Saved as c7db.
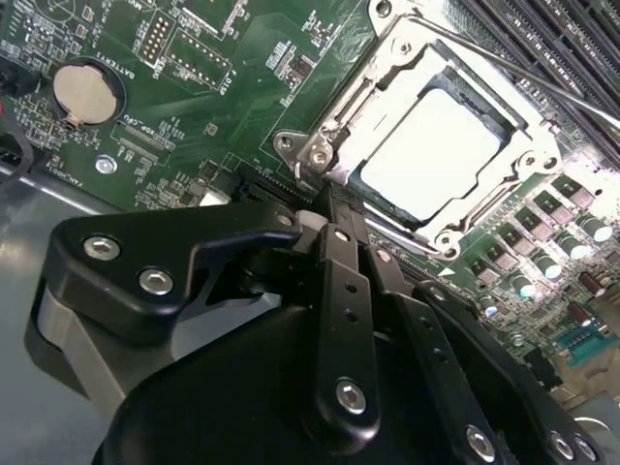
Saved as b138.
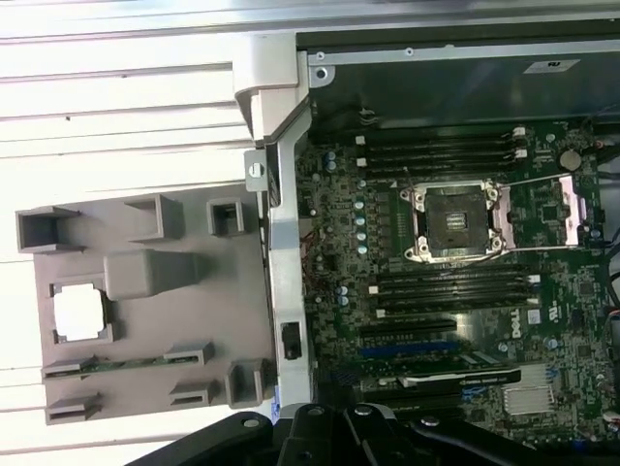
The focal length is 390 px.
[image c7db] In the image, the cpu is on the right.
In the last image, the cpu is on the left.
